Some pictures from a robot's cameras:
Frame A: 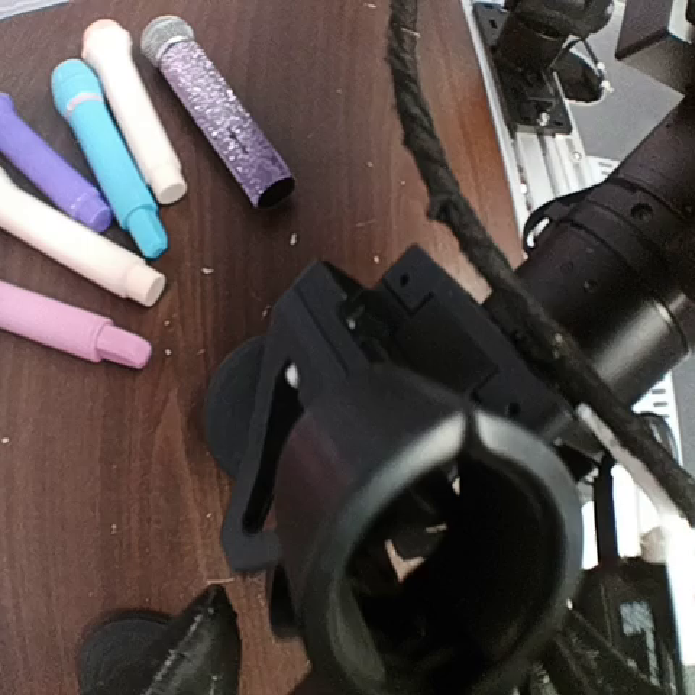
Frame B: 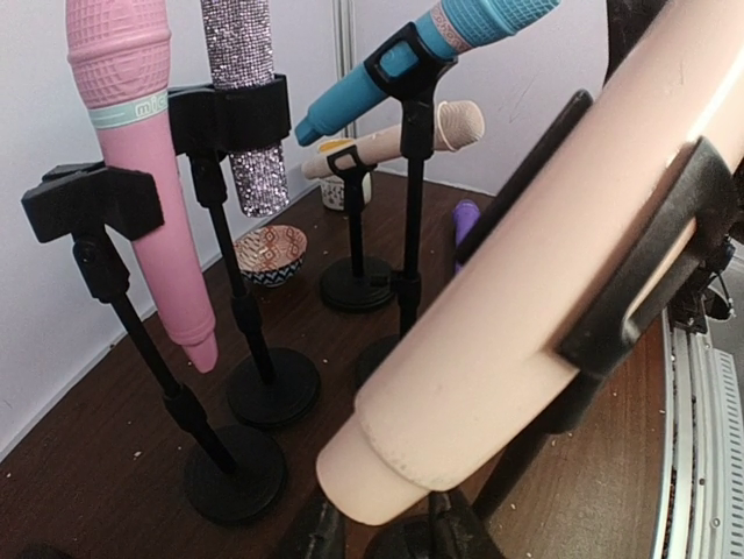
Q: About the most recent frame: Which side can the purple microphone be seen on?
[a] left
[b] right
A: [a] left
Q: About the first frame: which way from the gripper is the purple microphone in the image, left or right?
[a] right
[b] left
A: [b] left
